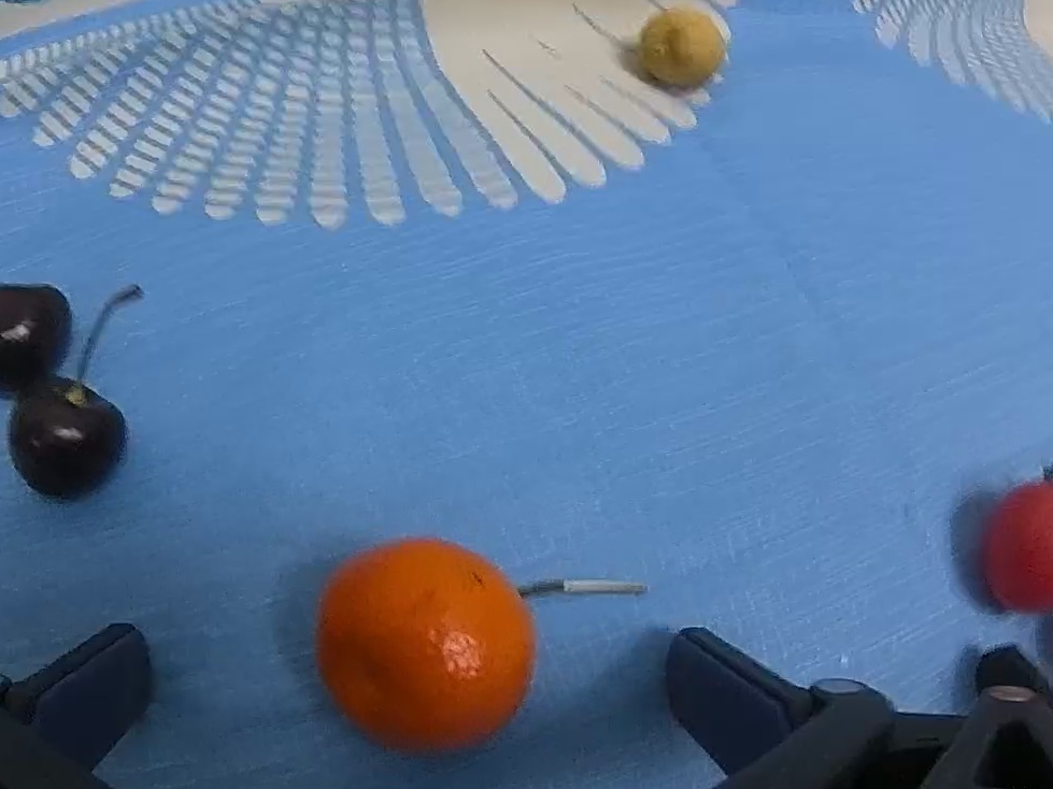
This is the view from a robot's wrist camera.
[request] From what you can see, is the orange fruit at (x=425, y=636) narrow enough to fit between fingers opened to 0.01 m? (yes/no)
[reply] No
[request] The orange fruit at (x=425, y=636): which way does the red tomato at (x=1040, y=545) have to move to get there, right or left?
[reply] Left
